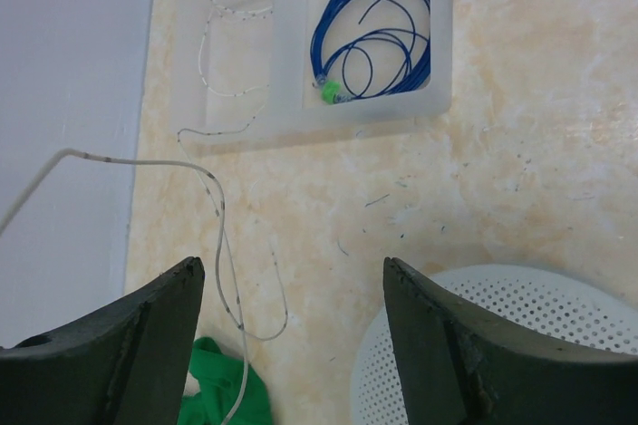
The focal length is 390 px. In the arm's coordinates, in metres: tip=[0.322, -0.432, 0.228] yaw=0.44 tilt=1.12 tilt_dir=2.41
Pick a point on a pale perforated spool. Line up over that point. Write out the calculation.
Pale perforated spool: pixel (538, 298)
Spot straight below the gripper: (456, 265)
Gap right in the picture ~ 0.063 m
Gap up in the picture ~ -0.019 m
Picture right, in the arm's axes = (cos(yaw), sin(yaw)) = (cos(0.44), sin(0.44)) = (0.905, 0.426)
Picture up, in the arm's axes = (-sin(yaw), cos(yaw)) = (-0.426, 0.905)
Move = gap right * picture right + gap up * picture up = 0.063 * (0.905, 0.426) + (-0.019) * (-0.426, 0.905) = (0.065, 0.010) m
Target = tip + move = (0.322, -0.432) + (0.065, 0.010) = (0.387, -0.422) m
Length of the move = sqrt(0.065**2 + 0.010**2) = 0.066 m
Lined up to begin with (within 0.02 m)? 0.066 >= 0.02, so no
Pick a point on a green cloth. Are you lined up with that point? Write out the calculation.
Green cloth: pixel (215, 369)
Spot straight below the gripper: (456, 265)
Gap right in the picture ~ -0.231 m
Gap up in the picture ~ -0.110 m
Picture right, in the arm's axes = (cos(yaw), sin(yaw)) = (cos(0.44), sin(0.44)) = (0.905, 0.426)
Picture up, in the arm's axes = (-sin(yaw), cos(yaw)) = (-0.426, 0.905)
Move = gap right * picture right + gap up * picture up = -0.231 * (0.905, 0.426) + (-0.110) * (-0.426, 0.905) = (-0.162, -0.198) m
Target = tip + move = (0.322, -0.432) + (-0.162, -0.198) = (0.160, -0.630) m
Length of the move = sqrt((-0.162)**2 + (-0.198)**2) = 0.256 m
Lined up (within 0.02 m)? 0.256 >= 0.02, so no
